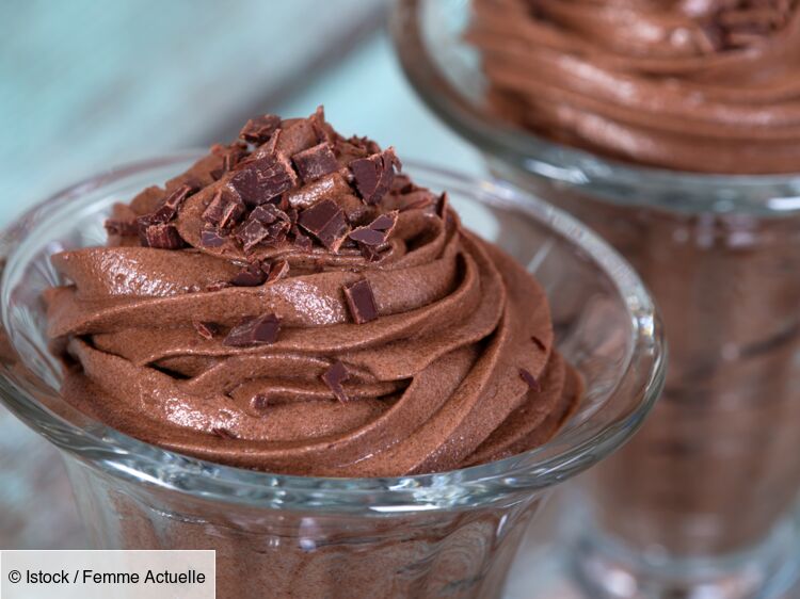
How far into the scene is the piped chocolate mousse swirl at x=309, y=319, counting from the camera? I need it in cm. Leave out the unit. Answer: 23.3
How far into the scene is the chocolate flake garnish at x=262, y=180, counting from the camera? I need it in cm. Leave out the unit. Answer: 23.6
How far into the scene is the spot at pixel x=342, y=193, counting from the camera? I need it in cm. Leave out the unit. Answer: 24.2
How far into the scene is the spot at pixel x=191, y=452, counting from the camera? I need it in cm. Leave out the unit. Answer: 22.2
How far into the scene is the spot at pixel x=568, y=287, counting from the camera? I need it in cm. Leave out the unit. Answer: 27.2
